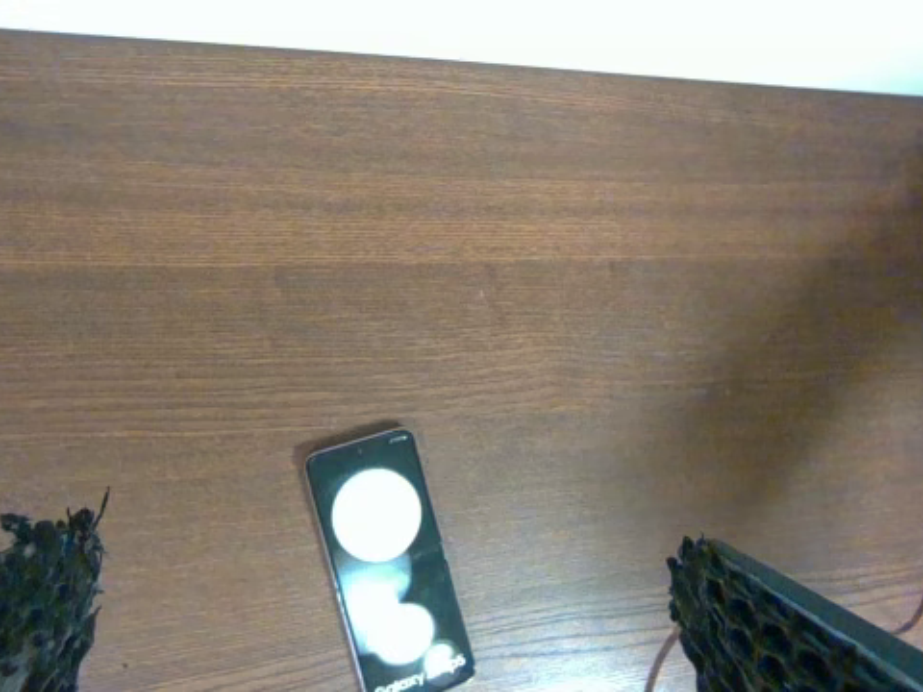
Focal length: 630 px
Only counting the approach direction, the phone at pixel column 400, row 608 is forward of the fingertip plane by 20.5 cm.
